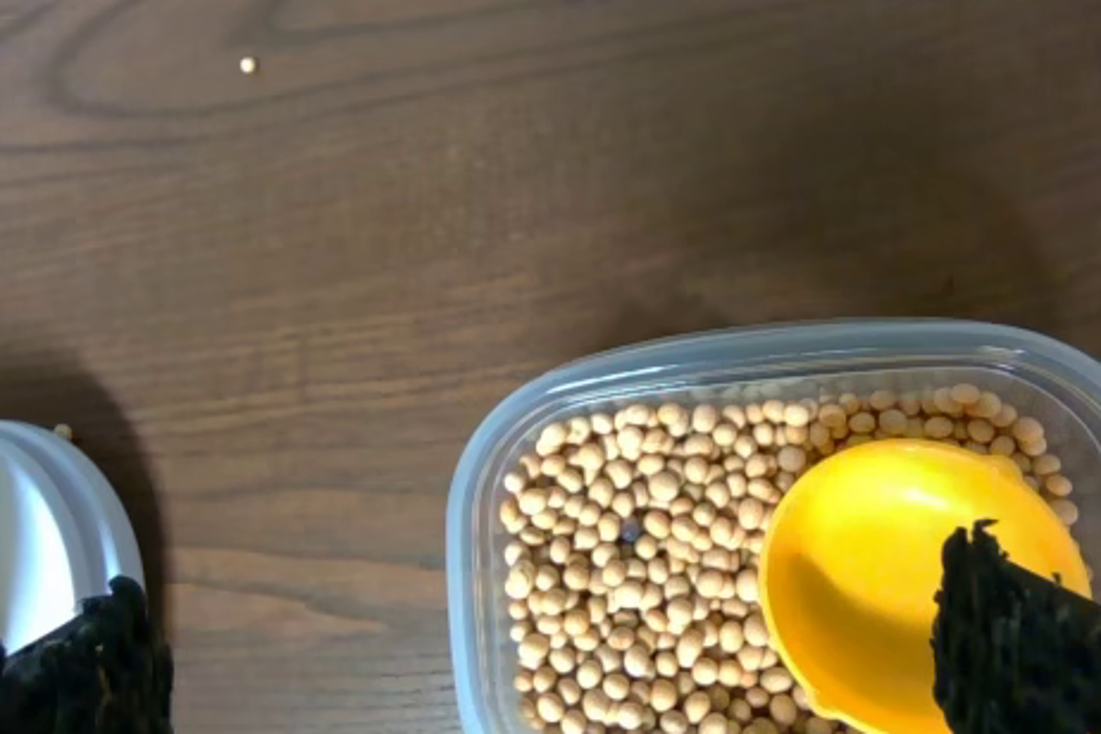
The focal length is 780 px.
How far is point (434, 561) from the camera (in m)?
0.269
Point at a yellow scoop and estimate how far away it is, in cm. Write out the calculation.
Position in the image: (875, 506)
Opposite edges: (805, 688), (1012, 464)
Apparent size = √((1012 − 805)² + (688 − 464)²) = 305 px
Physical size ≈ 6.8 cm
Depth = focal length × physical size ÷ apparent size = 780 × 6.8 ÷ 305 = 17.4 cm
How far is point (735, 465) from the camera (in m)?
0.202
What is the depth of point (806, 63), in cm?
25.9
